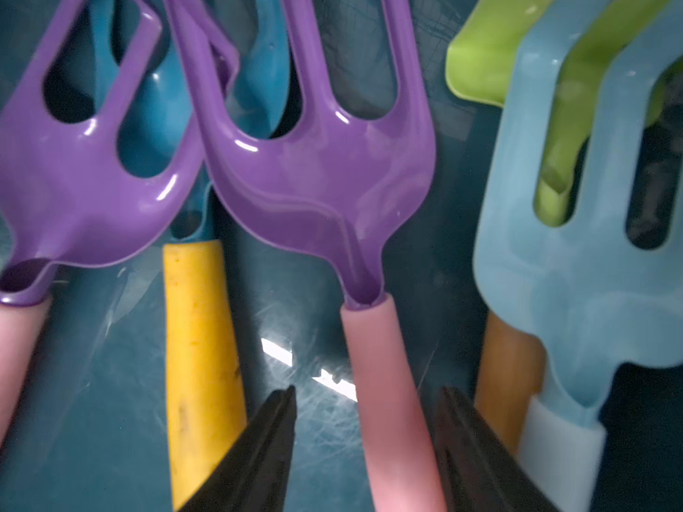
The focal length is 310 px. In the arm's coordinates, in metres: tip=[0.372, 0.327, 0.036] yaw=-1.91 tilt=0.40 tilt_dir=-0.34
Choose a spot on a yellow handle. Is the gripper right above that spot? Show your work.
Yellow handle: pixel (205, 390)
Where the gripper would land: (358, 405)
Offset right in the picture ≈ -0.048 m
Offset up in the picture ≈ 0.004 m
Picture right, in the arm's axes = (cos(yaw), sin(yaw)) = (cos(-1.91), sin(-1.91)) = (-0.333, -0.943)
Picture up, in the arm's axes = (-sin(yaw), cos(yaw)) = (0.943, -0.333)
Move = offset right × picture right + offset up × picture up = -0.048 × (-0.333, -0.943) + 0.004 × (0.943, -0.333) = (0.020, 0.044) m
Goal = tip + move = (0.372, 0.327) + (0.020, 0.044) = (0.392, 0.371) m
Distance to move = √(0.020² + 0.044²) = 0.048 m
Lined up (within 0.02 m)? 0.048 ≥ 0.02, so no
